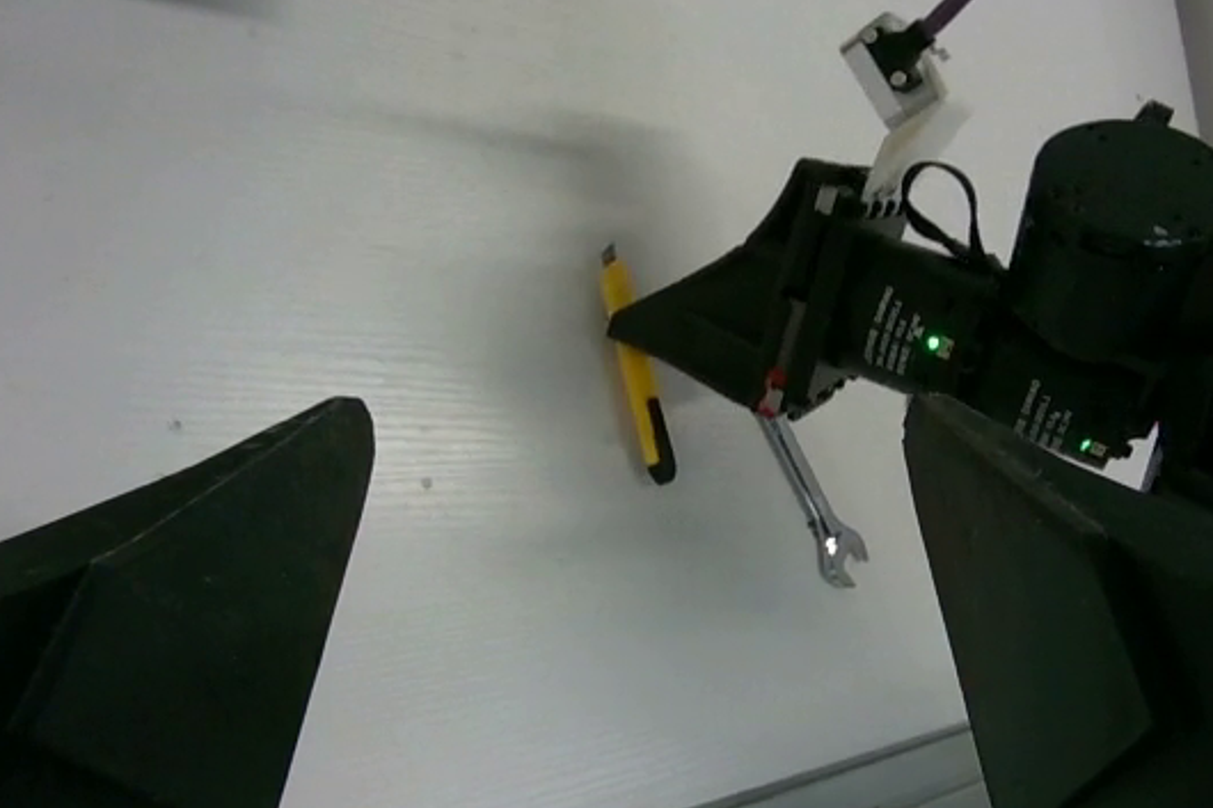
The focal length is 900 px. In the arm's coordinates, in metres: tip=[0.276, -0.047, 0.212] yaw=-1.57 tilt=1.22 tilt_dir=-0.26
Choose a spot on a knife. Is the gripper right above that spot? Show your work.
Knife: pixel (637, 399)
Where the gripper would land: (311, 486)
Gap right in the picture ~ 0.133 m
Gap up in the picture ~ 0.042 m
Picture right, in the arm's axes = (cos(yaw), sin(yaw)) = (cos(-1.57), sin(-1.57)) = (0.001, -1.000)
Picture up, in the arm's axes = (-sin(yaw), cos(yaw)) = (1.000, 0.001)
Move = gap right * picture right + gap up * picture up = 0.133 * (0.001, -1.000) + 0.042 * (1.000, 0.001) = (0.042, -0.133) m
Goal = tip + move = (0.276, -0.047) + (0.042, -0.133) = (0.318, -0.180) m
Distance to move = sqrt(0.042**2 + (-0.133)**2) = 0.139 m
Lined up (within 0.02 m)? 0.139 >= 0.02, so no
